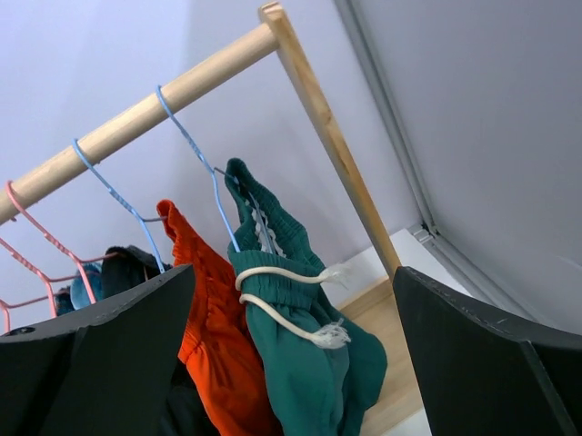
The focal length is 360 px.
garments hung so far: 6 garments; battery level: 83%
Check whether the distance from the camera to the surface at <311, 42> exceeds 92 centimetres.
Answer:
nope
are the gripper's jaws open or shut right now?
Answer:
open
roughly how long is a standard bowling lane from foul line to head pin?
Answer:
60 feet, about 18 metres
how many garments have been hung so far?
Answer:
6 garments have been hung so far.
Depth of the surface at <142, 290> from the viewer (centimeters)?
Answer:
10.7
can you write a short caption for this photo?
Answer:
a robot gripper reaches toward clothes hanging from a wooden rail.
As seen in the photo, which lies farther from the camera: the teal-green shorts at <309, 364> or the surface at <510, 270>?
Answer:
surface at <510, 270>
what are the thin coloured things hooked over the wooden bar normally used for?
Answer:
hanging up clothes
